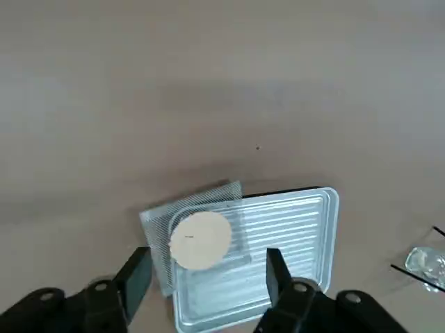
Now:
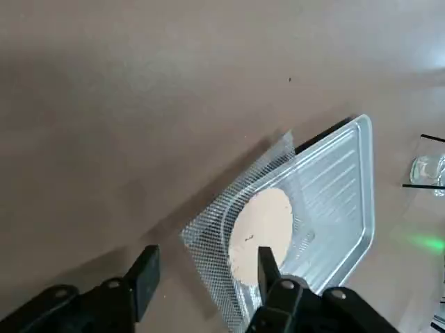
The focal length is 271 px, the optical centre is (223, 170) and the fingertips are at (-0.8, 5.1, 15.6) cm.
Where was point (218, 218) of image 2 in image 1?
[168, 216]
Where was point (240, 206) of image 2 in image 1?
[186, 215]
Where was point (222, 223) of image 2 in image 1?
[171, 220]
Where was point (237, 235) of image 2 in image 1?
[179, 231]
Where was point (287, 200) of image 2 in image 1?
[229, 226]
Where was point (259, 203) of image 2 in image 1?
[201, 218]
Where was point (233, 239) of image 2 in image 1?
[176, 232]
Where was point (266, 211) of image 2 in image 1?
[207, 225]
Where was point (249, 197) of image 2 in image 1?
[194, 212]
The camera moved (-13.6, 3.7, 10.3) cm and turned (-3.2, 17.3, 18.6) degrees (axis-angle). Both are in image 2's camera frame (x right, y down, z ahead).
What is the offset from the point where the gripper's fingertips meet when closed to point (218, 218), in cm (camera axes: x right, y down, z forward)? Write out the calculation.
Same point in image 1: (168, 216)
Lens distortion: small
With the camera's turn undone = (168, 216) rotated by (3.2, -17.3, -18.6) degrees = (95, 235)
Parallax in x = 95 − 218 = -123 px
Pixels from centre = 95 − 223 = -128 px
Depth = (focal length × move right − pixels from centre × move ahead) / parallax = (271 × (-13.6) − (-128) × 10.3) / (-123) = (-3685.6 − (-1318.4)) / (-123) = -2367.2 / (-123) = 19.2 cm
Right of the camera = (x − centre x) × depth / focal length = (218 − 223) × 19.2 / 271 = -0.4 cm
Down from the camera = (y − centre y) × depth / focal length = (218 − 170) × 19.2 / 271 = 3.4 cm
From the fingertips = (right, down, depth) − fingertips = (-0.4, 3.4, 19.2) − (-0.8, 5.1, 15.6) = (0.4, -1.7, 3.6) cm
Between the fingers? no
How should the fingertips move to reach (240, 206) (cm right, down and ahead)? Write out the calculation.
Same point in image 1: (186, 215)
Lens distortion: small
With the camera's turn undone = (186, 215) rotated by (3.2, -17.3, -18.6) degrees = (114, 227)
Parallax in x = 114 − 240 = -126 px
Pixels from centre = 114 − 223 = -109 px
Depth = (focal length × move right − pixels from centre × move ahead) / parallax = (271 × (-13.6) − (-109) × 10.3) / (-126) = (-3685.6 − (-1122.7)) / (-126) = -2562.9 / (-126) = 20.3 cm
Right of the camera = (x − centre x) × depth / focal length = (240 − 223) × 20.3 / 271 = 1.3 cm
Down from the camera = (y − centre y) × depth / focal length = (206 − 170) × 20.3 / 271 = 2.7 cm
From the fingertips = (right, down, depth) − fingertips = (1.3, 2.7, 20.3) − (-0.8, 5.1, 15.6) = (2.1, -2.4, 4.7) cm
Between the fingers? no
